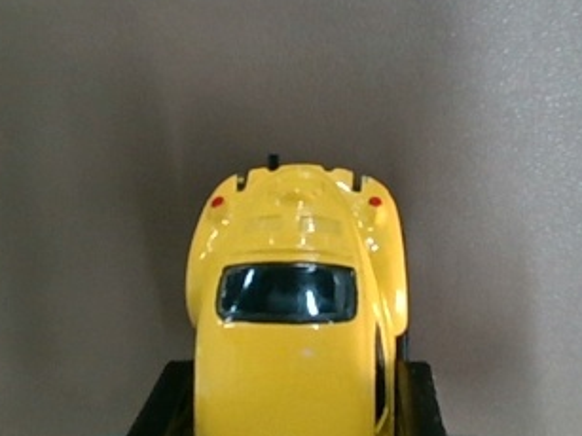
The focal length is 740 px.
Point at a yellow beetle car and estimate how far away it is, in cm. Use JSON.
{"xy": [294, 258], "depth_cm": 13.5}
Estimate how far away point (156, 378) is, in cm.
17.0
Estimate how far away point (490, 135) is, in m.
0.160
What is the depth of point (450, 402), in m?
0.166
